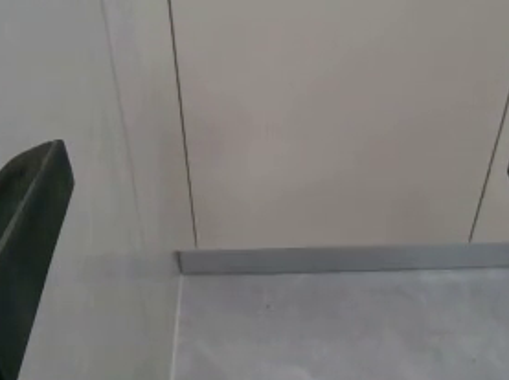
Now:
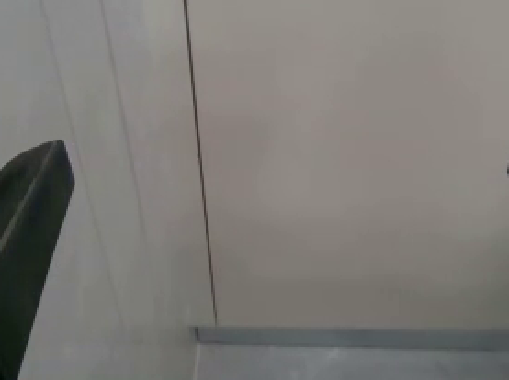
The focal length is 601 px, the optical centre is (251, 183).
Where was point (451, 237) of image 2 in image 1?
[391, 157]
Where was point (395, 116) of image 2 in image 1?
[337, 48]
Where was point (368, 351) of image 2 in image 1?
[331, 275]
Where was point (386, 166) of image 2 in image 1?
[332, 93]
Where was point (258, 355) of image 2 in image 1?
[234, 282]
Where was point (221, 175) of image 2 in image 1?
[196, 105]
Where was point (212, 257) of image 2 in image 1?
[191, 182]
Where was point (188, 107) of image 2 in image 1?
[167, 44]
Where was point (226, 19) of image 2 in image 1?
out of view
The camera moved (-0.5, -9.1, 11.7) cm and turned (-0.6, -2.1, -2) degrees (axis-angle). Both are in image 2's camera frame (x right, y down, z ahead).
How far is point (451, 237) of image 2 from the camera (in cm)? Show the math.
Match in image 1: (391, 157)
Lens distortion: small
With the camera's turn undone = (391, 157) rotated by (0.6, 2.1, 2) degrees = (415, 156)
Shift in y = 156 - 237 = -81 px
Pixels from centre = 156 - 183 = -27 px
Depth = (focal length · move down - pixels from centre · move ahead) / shift = (601 · (-9.1) - (-27) · 11.7) / (-81) = (-5469.1 - (-315.9)) / (-81) = -5153.2 / (-81) = 63.6 cm
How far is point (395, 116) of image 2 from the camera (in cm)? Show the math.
Match in image 1: (337, 48)
Lens distortion: small
With the camera's turn undone = (337, 48) rotated by (0.6, 2.1, 2) degrees = (365, 44)
Shift in y = 44 - 116 = -72 px
Pixels from centre = 44 - 183 = -139 px
Depth = (focal length · move down - pixels from centre · move ahead) / shift = (601 · (-9.1) - (-139) · 11.7) / (-72) = (-5469.1 - (-1626.3)) / (-72) = -3842.8 / (-72) = 53.4 cm
